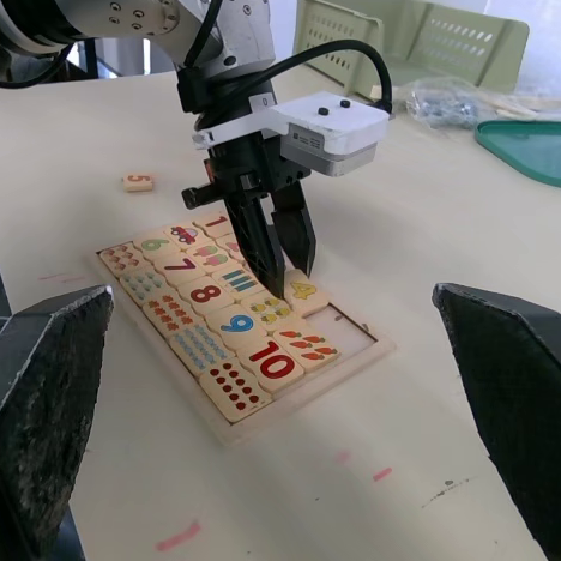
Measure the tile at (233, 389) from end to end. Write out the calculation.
Physical size ≈ 2.8 cm
Edges: (215, 405), (252, 374)
Apparent size = sqrt((252 - 215)^2 + (405 - 374)^2) = 48 px
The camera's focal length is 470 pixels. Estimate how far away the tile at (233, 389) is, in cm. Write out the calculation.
Depth = focal length * physical size / apparent size = 470 * 2.8 / 48 = 27.4 cm
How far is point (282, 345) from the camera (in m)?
0.284
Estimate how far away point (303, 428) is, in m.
0.243
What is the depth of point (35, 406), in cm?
6.5
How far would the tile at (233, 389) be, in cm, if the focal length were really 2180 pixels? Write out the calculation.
Depth = focal length * physical size / apparent size = 2180 * 2.8 / 48 = 127.2 cm
